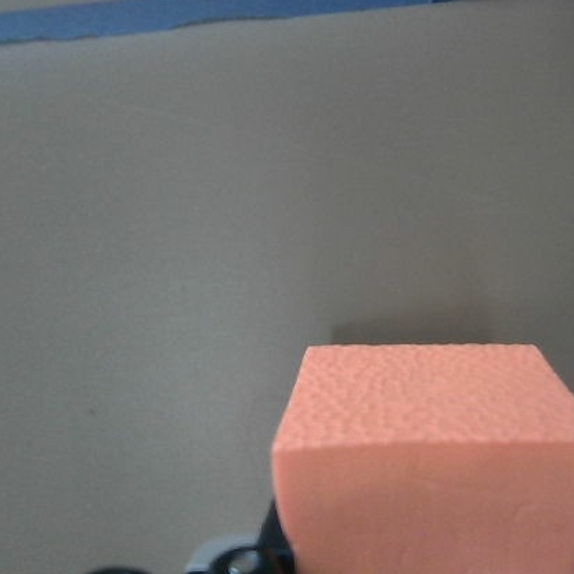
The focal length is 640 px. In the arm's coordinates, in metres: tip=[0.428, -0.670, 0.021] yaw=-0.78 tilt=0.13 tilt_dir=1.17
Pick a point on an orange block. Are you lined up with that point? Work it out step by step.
Orange block: pixel (440, 468)
Going straight down, the gripper lands at: (428, 493)
Offset right in the image ~ 0.002 m
Offset up in the image ~ 0.020 m
Image right, in the arm's axes = (cos(yaw), sin(yaw)) = (cos(-0.78), sin(-0.78)) = (0.711, -0.703)
Image up, in the arm's axes = (-sin(yaw), cos(yaw)) = (0.703, 0.711)
Move = offset right * image right + offset up * image up = 0.002 * (0.711, -0.703) + 0.020 * (0.703, 0.711) = (0.015, 0.013) m
New position = tip + move = (0.428, -0.670) + (0.015, 0.013) = (0.443, -0.657) m
Distance to move = sqrt(0.015**2 + 0.013**2) = 0.01985 m
Lined up (within 0.02 m)? 0.01985 < 0.02, so yes
